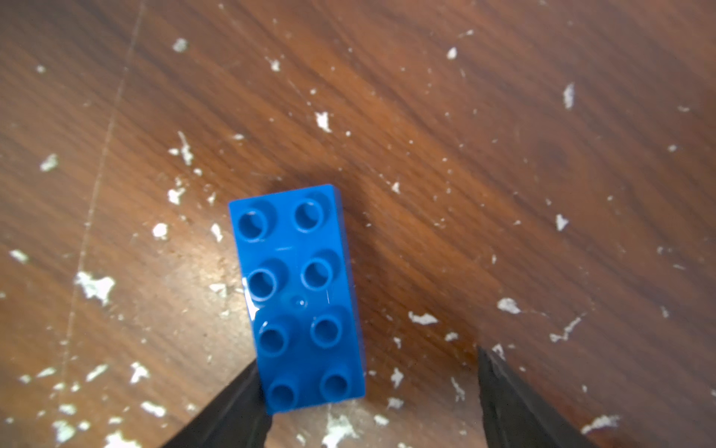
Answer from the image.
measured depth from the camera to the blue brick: 0.075 m
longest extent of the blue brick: 0.062 m
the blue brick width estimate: 0.033 m
